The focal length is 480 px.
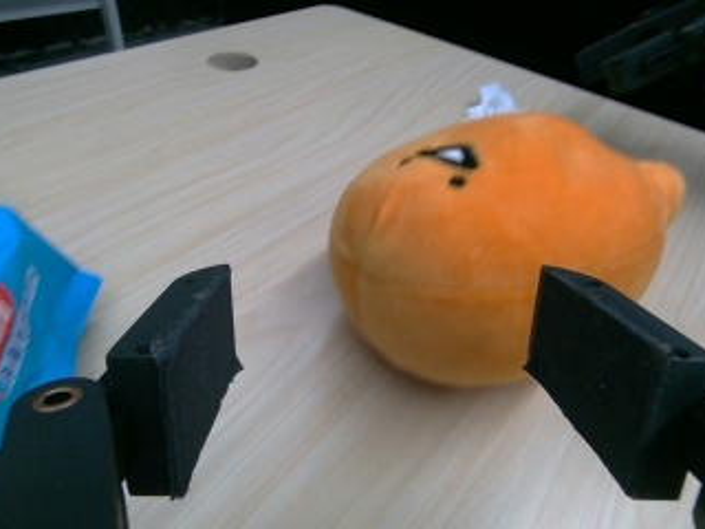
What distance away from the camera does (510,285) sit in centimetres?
16.0

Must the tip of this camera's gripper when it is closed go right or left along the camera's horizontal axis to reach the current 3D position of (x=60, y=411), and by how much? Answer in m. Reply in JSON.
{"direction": "left", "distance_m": 0.044}

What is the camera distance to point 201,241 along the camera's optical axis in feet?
0.91

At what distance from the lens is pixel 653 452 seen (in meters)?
0.07

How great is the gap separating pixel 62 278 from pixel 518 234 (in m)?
0.18

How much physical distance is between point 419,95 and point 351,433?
35.5 centimetres

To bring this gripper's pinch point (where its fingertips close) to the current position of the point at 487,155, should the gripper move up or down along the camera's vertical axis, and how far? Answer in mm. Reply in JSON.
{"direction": "up", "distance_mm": 47}

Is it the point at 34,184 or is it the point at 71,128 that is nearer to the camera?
the point at 34,184

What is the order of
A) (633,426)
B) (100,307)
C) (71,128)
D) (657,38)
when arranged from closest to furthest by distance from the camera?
1. (633,426)
2. (100,307)
3. (657,38)
4. (71,128)

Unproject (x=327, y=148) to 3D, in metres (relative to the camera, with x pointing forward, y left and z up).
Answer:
(0.369, 0.020, 0.089)

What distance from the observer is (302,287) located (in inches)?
10.18

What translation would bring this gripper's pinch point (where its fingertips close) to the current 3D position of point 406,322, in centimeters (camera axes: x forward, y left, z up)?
(6.0, -1.3, -1.4)

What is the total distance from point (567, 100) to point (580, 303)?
0.47 m

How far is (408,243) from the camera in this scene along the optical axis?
0.17 meters

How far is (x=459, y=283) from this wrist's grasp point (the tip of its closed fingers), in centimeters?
5.5

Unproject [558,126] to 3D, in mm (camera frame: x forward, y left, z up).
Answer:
(188, -80, 54)

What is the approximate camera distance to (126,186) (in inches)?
12.08

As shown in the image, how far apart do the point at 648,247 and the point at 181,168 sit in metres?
0.28

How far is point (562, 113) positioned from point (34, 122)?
18.03 inches

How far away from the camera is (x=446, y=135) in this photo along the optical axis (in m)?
0.19

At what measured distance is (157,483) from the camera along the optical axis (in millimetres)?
70

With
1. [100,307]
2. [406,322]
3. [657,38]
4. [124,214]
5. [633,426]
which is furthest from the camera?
[657,38]

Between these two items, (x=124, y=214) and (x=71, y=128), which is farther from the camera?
(x=71, y=128)

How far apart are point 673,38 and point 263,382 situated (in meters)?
0.33

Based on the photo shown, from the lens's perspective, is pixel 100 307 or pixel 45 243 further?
pixel 100 307

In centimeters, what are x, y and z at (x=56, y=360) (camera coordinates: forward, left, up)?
(18.0, 11.4, -3.7)

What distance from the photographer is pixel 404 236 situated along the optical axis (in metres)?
0.17
